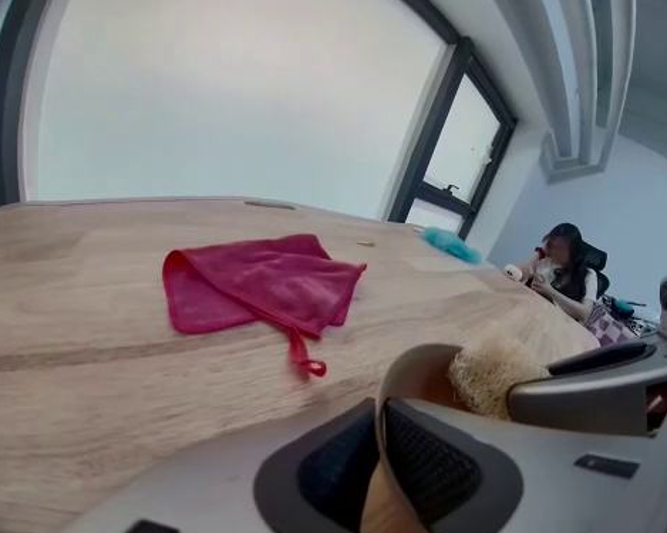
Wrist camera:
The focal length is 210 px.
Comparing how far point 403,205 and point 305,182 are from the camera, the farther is point 403,205.
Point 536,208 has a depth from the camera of 1663 mm.
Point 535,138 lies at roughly 1051 mm from the camera.
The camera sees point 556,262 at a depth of 791 mm.
